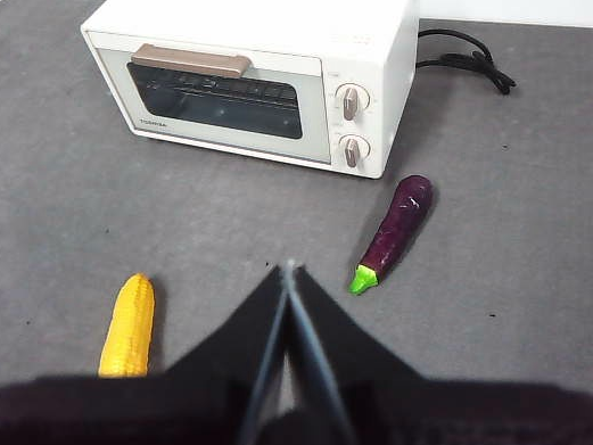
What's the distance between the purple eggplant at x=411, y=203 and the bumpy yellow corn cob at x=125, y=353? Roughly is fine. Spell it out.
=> Thirty-four centimetres.
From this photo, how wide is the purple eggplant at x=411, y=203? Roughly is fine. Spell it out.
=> Four centimetres.
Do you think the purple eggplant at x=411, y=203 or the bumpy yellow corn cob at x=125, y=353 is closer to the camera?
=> The bumpy yellow corn cob.
